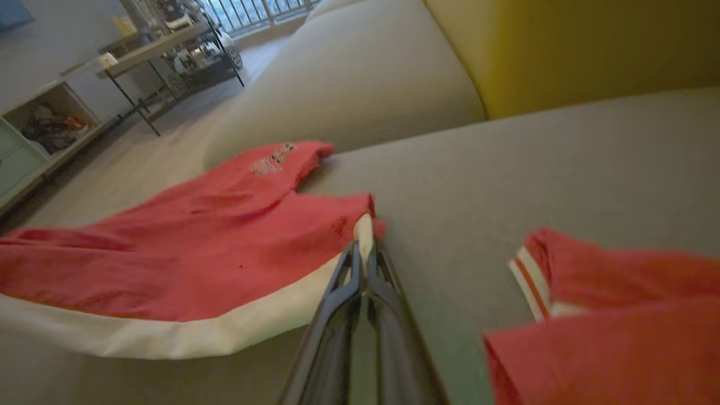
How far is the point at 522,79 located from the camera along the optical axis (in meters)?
0.390

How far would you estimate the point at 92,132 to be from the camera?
196.5 centimetres

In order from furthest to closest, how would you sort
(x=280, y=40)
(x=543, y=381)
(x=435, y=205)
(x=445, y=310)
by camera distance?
1. (x=280, y=40)
2. (x=435, y=205)
3. (x=445, y=310)
4. (x=543, y=381)

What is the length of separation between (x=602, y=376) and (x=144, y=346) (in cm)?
22.3

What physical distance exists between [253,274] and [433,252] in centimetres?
12.6

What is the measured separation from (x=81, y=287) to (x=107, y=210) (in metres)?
1.572

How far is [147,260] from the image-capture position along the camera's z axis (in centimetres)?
21.6

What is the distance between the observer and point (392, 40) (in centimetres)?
66.8

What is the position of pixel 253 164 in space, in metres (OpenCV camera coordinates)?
(-0.133, -0.076, 0.345)

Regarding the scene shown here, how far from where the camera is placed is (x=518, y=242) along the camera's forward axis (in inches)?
7.00

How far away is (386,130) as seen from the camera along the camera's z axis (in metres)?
0.474

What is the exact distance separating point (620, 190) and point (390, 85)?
40.0 centimetres

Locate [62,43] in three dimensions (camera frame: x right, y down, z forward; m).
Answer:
(-2.394, -1.468, 2.056)

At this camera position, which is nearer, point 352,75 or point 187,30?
point 352,75

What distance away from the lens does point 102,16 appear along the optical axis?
2359 millimetres

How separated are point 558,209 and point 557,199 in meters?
0.010

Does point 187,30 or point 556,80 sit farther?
point 187,30

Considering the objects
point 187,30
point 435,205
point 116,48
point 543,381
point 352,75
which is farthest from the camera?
point 116,48

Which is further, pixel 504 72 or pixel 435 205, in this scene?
pixel 504 72

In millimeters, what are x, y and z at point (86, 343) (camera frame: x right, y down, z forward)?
(-165, 71, 159)

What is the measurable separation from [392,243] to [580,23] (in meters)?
0.378

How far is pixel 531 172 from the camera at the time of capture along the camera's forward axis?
0.221 metres

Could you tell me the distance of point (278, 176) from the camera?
311 mm
